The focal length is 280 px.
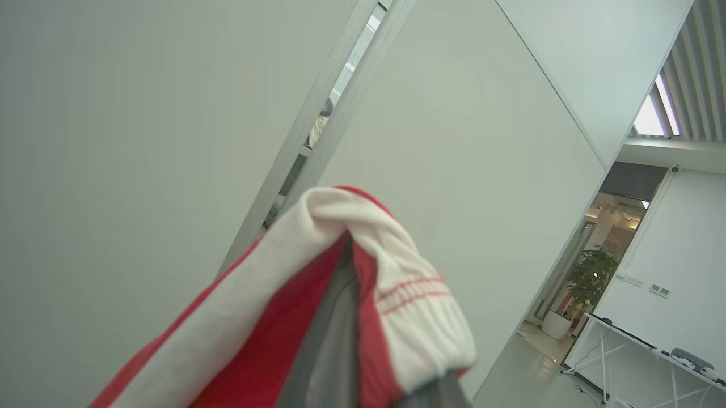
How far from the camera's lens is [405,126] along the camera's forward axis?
22.95 inches

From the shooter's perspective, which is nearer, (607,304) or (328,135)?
(328,135)

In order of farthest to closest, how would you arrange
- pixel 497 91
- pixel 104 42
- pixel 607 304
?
pixel 607 304 → pixel 497 91 → pixel 104 42

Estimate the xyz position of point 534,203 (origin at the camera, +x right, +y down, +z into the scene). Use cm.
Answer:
(53.1, 0.0, 84.9)

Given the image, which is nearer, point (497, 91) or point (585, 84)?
point (497, 91)

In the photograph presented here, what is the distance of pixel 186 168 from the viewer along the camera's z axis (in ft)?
1.435

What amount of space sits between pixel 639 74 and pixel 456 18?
2.797 feet

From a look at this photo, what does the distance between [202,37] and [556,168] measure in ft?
3.139

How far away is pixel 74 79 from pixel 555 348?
4622 millimetres

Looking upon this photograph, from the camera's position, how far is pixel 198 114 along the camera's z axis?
0.423 m

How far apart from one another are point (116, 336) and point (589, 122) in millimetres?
1301

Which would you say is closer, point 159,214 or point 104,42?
point 104,42

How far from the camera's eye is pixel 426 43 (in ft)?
1.804

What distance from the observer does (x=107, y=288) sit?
1.415 ft

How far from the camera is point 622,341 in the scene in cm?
256.1

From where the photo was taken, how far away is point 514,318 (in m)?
0.994

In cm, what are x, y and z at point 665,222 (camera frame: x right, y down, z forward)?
(313.3, 19.8, 272.0)

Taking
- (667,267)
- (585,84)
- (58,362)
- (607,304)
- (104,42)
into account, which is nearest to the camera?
(104,42)

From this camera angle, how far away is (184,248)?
1.542 feet

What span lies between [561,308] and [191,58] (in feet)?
16.117

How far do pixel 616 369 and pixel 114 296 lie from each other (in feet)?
12.405

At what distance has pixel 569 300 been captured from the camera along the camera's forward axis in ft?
12.473

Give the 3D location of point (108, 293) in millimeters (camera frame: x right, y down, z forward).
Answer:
(-412, 146, 433)
